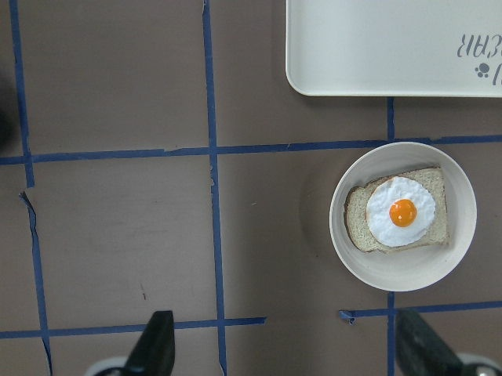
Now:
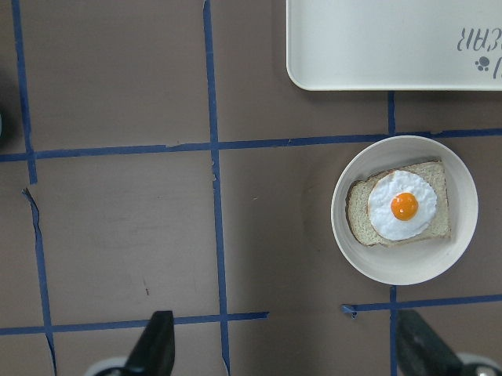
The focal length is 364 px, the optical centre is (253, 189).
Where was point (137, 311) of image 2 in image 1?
[134, 316]
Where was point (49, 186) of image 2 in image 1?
[46, 190]
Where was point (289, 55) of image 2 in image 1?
[289, 60]
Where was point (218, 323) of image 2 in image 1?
[215, 328]
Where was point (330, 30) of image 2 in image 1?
[330, 36]
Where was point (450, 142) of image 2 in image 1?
[449, 148]
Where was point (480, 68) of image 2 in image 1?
[480, 74]
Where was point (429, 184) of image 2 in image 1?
[428, 191]
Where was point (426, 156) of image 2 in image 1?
[425, 162]
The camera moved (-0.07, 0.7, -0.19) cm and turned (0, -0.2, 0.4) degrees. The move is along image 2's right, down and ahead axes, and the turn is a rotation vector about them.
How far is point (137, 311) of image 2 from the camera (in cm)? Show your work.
In image 1: (134, 316)
Lens distortion: small
Corrected for the turn = (134, 316) rotated by (0, 0.2, -0.4) degrees = (136, 317)
Shift in y = 317 - 311 = 6 px, too small to triangulate
Estimated depth ~ 50.0 cm
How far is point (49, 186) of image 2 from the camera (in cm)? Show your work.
In image 1: (46, 190)
Lens distortion: small
Corrected for the turn = (46, 190) rotated by (0, 0.2, -0.4) degrees = (48, 191)
Shift in y = 191 - 186 = 5 px, too small to triangulate
Estimated depth ~ 48.0 cm
